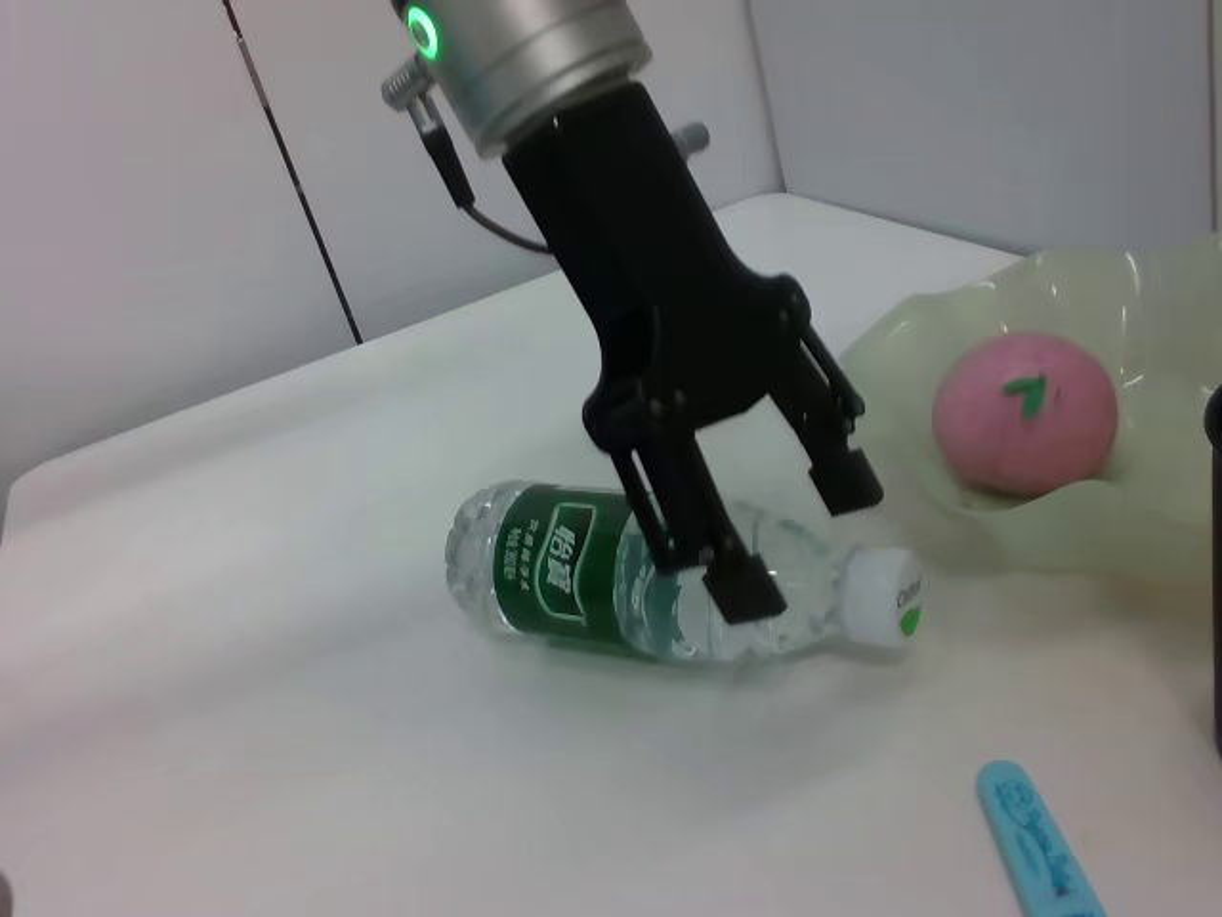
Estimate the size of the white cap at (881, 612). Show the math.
Actual span ≈ 3.1 cm
Edges: (880, 646), (884, 551)
Span in the image = √((884 − 880)² + (646 − 551)²) = 95 px
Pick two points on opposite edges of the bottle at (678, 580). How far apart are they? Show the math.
Actual span ≈ 17.7 cm
Edges: (447, 556), (920, 605)
Span in the image = √((920 − 447)² + (605 − 556)²) = 476 px
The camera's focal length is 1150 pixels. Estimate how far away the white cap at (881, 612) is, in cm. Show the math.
Depth = focal length × actual span ÷ span in the image = 1150 × 3.1 ÷ 95 = 37.5 cm
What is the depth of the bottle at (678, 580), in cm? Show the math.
Depth = focal length × actual span ÷ span in the image = 1150 × 17.7 ÷ 476 = 42.8 cm
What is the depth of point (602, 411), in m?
0.318
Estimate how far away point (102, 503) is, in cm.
68.9
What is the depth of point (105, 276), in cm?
78.2
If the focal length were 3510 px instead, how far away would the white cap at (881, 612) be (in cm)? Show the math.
Depth = focal length × actual span ÷ span in the image = 3510 × 3.1 ÷ 95 = 114.5 cm
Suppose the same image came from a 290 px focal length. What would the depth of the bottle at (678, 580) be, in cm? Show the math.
Depth = focal length × actual span ÷ span in the image = 290 × 17.7 ÷ 476 = 10.8 cm
